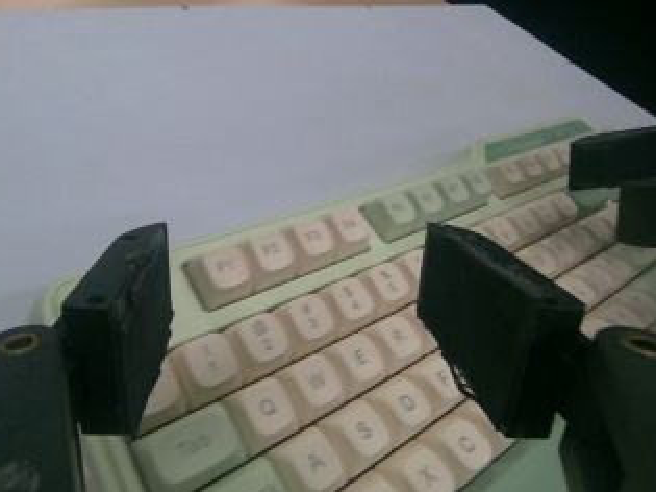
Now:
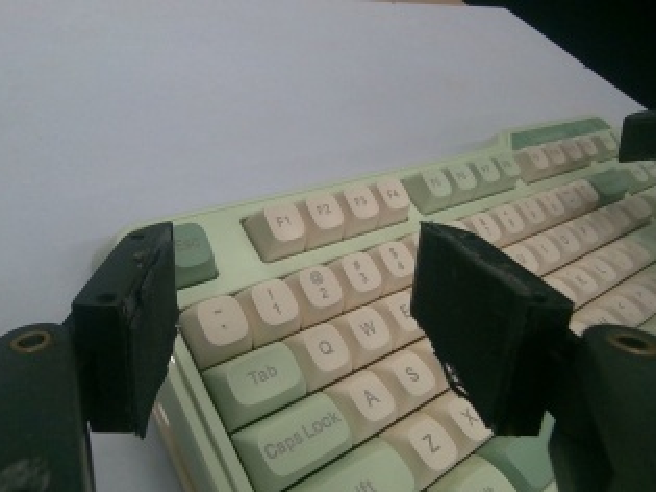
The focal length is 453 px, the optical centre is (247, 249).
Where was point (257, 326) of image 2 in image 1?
[191, 388]
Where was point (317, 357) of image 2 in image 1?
[257, 419]
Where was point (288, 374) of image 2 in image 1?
[223, 442]
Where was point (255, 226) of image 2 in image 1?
[195, 272]
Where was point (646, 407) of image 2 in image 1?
on the gripper
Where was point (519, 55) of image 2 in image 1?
[500, 54]
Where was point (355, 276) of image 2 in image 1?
[303, 322]
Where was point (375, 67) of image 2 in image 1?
[347, 78]
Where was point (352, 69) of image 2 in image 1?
[323, 82]
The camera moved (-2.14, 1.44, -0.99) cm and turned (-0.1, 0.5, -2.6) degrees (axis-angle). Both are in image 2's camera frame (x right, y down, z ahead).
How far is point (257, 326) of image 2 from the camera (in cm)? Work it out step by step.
Match in image 1: (191, 388)
Lens distortion: small
Without the rotation = (191, 388) rotated by (0.1, -0.5, 2.6) degrees = (181, 385)
Disparity in x = 181 - 257 = -76 px
Pixels from centre = 181 - 247 = -66 px
Depth = (focal length · move right - pixels from centre · move ahead) / disparity = (453 · (-2.14) - (-66) · (-0.99)) / (-76) = (-969.42 - 65.34) / (-76) = -1034.76 / (-76) = 13.6 cm
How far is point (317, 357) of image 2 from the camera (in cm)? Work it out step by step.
Match in image 1: (257, 419)
Lens distortion: small
Without the rotation = (257, 419) rotated by (0.1, -0.5, 2.6) degrees = (245, 418)
Disparity in x = 245 - 317 = -72 px
Pixels from centre = 245 - 247 = -2 px
Depth = (focal length · move right - pixels from centre · move ahead) / disparity = (453 · (-2.14) - (-2) · (-0.99)) / (-72) = (-969.42 - 1.98) / (-72) = -971.4 / (-72) = 13.5 cm
